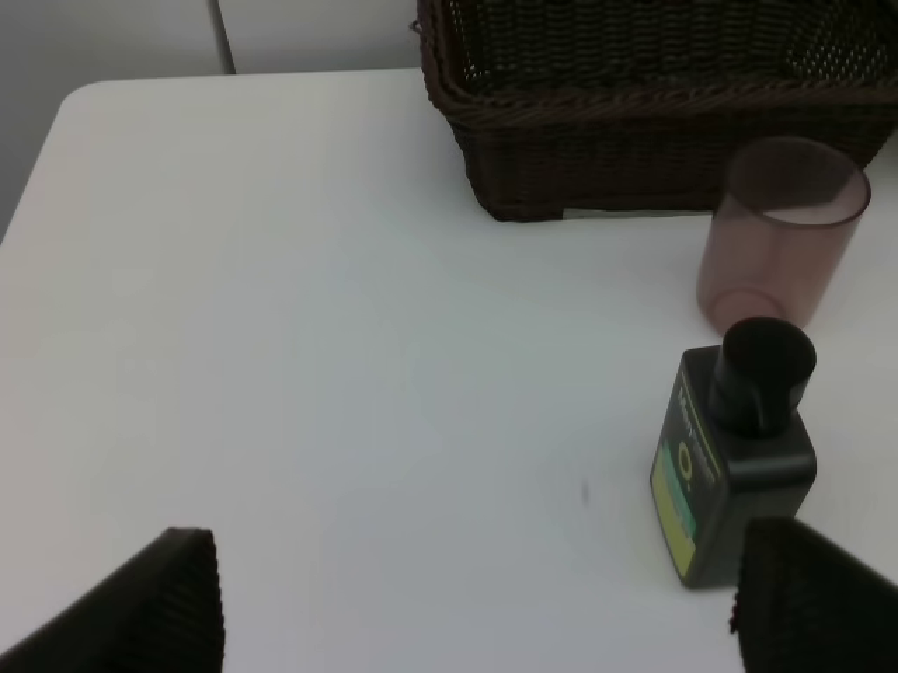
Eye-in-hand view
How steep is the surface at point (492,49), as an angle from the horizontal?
64 degrees.
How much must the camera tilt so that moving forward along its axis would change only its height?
40 degrees.
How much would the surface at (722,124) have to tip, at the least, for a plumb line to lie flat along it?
15 degrees.
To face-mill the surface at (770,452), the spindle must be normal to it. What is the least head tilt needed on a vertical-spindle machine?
14 degrees.
